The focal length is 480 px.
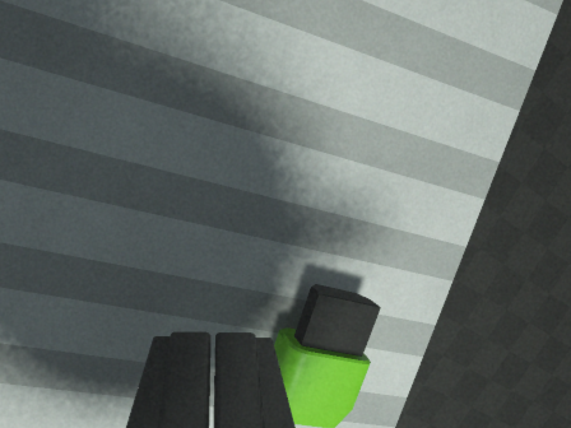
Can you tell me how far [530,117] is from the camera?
13.5cm

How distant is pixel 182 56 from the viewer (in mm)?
101

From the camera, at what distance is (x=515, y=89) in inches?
5.11

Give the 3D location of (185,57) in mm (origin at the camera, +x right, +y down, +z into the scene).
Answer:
(-21, -32, 102)

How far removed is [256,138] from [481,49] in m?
0.06

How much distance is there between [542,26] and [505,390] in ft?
0.34

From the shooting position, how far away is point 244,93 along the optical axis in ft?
0.35

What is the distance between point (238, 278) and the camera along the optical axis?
116mm

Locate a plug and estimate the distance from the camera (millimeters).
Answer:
(326,356), 113 millimeters

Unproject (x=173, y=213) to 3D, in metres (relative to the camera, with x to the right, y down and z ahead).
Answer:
(-0.025, 0.000, 0.107)

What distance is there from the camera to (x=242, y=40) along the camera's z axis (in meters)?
0.10

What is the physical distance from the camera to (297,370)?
0.11 m

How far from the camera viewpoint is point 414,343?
0.450 ft
